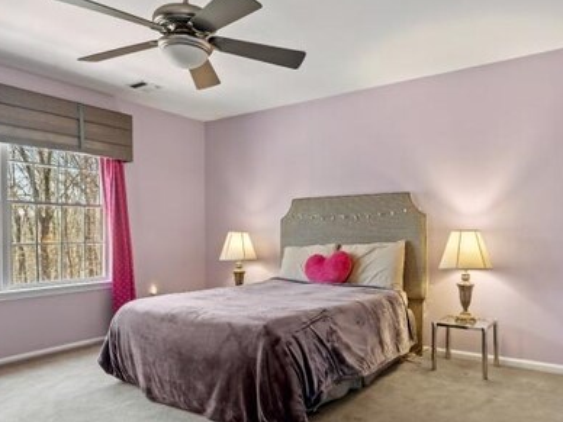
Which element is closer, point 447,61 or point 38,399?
point 38,399

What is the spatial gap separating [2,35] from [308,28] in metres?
2.24

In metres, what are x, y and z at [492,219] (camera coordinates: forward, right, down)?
(3.83, 1.81, 0.08)

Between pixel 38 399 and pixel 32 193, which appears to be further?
pixel 32 193

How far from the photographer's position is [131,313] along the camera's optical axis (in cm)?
329

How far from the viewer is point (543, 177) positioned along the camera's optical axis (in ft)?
11.8

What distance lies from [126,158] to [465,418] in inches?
159

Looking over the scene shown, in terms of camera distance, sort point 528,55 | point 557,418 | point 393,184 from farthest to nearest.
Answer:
point 393,184
point 528,55
point 557,418

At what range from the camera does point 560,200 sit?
3.51 metres

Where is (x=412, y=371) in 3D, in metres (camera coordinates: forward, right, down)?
(3.55, 1.06, 1.30)

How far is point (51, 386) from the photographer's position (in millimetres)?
3391

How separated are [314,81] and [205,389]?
2.98 metres

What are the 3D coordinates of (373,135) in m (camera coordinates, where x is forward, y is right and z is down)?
(4.57, 0.92, -0.74)

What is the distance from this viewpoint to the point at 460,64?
12.9ft

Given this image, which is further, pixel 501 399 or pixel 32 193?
pixel 32 193

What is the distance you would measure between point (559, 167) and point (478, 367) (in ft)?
5.69

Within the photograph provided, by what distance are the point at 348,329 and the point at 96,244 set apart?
121 inches

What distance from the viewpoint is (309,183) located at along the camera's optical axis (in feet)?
16.5

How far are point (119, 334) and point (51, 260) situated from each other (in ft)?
5.28

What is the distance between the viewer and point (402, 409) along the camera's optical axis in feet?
9.11

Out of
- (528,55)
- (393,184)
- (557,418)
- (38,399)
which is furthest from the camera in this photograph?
(393,184)

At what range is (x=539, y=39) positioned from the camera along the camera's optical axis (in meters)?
3.44

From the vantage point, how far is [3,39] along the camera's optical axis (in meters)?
3.65
